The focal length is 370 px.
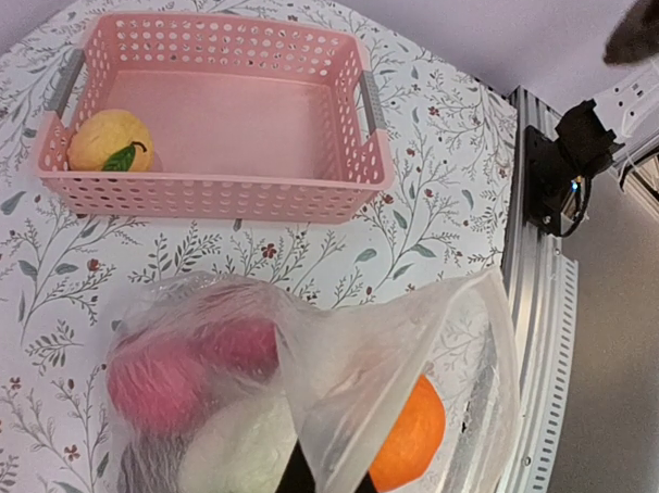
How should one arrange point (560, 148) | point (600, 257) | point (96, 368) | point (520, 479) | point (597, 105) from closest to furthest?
point (96, 368)
point (520, 479)
point (597, 105)
point (560, 148)
point (600, 257)

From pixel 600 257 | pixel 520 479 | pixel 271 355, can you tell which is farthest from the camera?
pixel 600 257

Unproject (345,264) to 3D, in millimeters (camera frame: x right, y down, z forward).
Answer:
(15, 17, 349)

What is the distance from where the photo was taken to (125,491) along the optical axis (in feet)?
0.677

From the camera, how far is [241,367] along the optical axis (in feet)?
0.654

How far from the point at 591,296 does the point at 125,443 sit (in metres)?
0.572

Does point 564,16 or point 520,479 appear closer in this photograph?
point 520,479

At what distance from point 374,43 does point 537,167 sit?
0.306 m

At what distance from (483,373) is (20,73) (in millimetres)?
645

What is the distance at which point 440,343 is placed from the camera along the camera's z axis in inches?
13.62

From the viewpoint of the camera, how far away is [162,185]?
253 millimetres

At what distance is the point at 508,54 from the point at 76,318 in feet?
2.413

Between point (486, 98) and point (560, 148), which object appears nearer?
point (560, 148)

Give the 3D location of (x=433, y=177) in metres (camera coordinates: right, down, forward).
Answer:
(0.124, -0.082, 0.426)

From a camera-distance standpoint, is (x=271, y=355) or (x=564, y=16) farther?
(x=564, y=16)

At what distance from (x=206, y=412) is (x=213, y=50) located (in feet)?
1.182

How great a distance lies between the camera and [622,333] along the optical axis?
43.8 centimetres

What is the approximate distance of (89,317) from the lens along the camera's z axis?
26.1 cm

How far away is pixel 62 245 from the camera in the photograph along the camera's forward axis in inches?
10.75

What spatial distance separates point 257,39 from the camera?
353 millimetres

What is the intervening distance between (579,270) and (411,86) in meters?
0.360

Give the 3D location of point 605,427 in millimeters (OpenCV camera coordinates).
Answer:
(374, 247, 367)

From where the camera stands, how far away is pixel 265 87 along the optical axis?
0.401 metres
